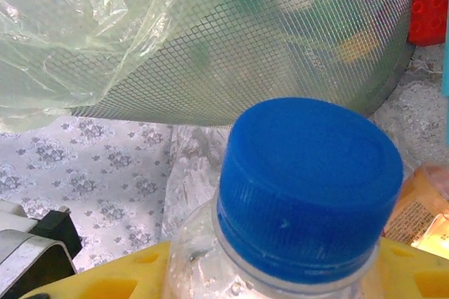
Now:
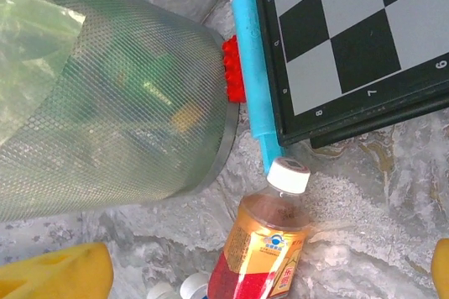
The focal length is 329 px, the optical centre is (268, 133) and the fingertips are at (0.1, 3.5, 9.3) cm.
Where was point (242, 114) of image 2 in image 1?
[414, 60]
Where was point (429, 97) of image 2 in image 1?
out of view
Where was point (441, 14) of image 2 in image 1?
out of view
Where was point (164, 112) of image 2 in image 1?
[339, 33]
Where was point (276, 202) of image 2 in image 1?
out of view
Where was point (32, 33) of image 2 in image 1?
out of view
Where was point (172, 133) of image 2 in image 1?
[339, 62]
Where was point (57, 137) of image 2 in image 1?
[229, 38]
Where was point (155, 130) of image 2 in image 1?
[324, 53]
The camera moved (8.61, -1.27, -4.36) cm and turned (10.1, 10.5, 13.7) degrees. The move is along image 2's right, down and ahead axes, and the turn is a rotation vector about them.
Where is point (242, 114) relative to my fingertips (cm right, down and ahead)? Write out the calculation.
Same point in image 1: (414, 60)
Lens distortion: small
Corrected for the turn = (414, 60) rotated by (-10.1, -10.5, -13.7) degrees = (331, 98)
Disparity in x = 331 − 242 = 89 px
Pixels from centre = 331 − 268 = 63 px
Depth = (focal length × move right − pixels from centre × move ahead) / disparity = (329 × 8.61 − 63 × (-4.36)) / 89 = (2832.69 − (-274.68)) / 89 = 3107.37 / 89 = 34.9 cm
Right of the camera = (x − centre x) × depth / focal length = (242 − 268) × 34.9 / 329 = -2.8 cm
Down from the camera = (y − centre y) × depth / focal length = (114 − 133) × 34.9 / 329 = -2.0 cm
From the fingertips = (right, down, depth) − fingertips = (-2.8, -2.0, 34.9) − (0.1, 3.5, 9.3) = (-2.9, -5.5, 25.6) cm
Between the fingers? no
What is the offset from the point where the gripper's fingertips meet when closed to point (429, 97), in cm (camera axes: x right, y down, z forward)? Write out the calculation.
Same point in image 1: out of view, so can't triangulate
Depth ≈ 17.0 cm
Right of the camera = (x − centre x) × depth / focal length = (429 − 268) × 17.0 / 329 = 8.3 cm
Down from the camera = (y − centre y) × depth / focal length = (97 − 133) × 17.0 / 329 = -1.9 cm
From the fingertips = (right, down, depth) − fingertips = (8.3, -1.9, 17.0) − (0.1, 3.5, 9.3) = (8.2, -5.4, 7.7) cm
Between the fingers? no
